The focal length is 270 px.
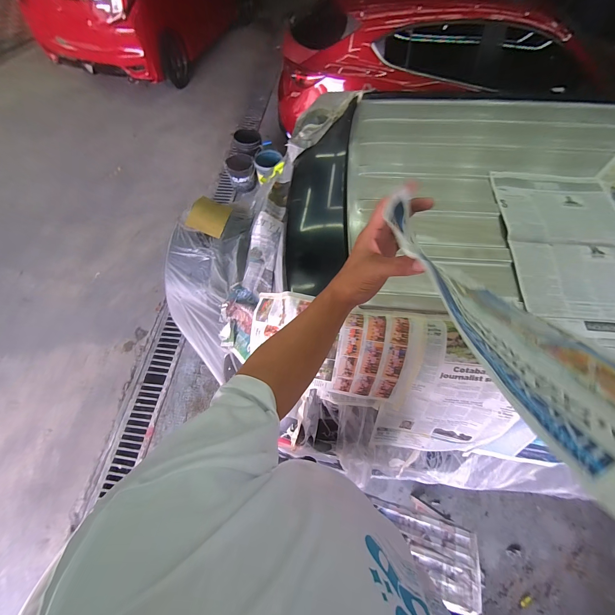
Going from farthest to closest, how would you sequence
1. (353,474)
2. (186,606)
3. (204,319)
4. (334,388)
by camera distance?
1. (204,319)
2. (353,474)
3. (334,388)
4. (186,606)

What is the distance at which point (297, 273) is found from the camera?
0.696 metres

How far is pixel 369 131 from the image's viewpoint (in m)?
0.994

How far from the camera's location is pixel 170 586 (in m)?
0.140

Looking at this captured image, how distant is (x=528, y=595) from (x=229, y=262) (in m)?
2.630

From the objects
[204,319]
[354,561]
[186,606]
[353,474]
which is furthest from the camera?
[204,319]

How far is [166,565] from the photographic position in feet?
0.477

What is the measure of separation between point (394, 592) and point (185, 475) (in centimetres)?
19.1

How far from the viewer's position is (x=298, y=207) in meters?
0.839

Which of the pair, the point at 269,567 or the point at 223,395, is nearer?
the point at 269,567

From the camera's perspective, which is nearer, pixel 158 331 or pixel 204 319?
pixel 204 319

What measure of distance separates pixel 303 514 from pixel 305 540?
2.3 cm

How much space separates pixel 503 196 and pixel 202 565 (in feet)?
3.255

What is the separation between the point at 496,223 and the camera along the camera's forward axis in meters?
0.727

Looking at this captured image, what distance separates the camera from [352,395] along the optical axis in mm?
724

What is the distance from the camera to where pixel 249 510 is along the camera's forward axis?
19.7 cm

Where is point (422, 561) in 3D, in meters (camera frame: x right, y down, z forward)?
(0.476, 1.053, 1.113)

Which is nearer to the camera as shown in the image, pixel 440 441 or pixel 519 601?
pixel 440 441

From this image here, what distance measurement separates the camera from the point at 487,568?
66.84 inches

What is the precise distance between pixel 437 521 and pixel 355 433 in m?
0.791

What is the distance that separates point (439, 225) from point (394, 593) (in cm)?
79.5

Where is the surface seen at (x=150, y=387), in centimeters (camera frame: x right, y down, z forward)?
(-120.0, 61.3, 204.5)

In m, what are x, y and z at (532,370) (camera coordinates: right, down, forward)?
(0.204, 0.057, 0.243)
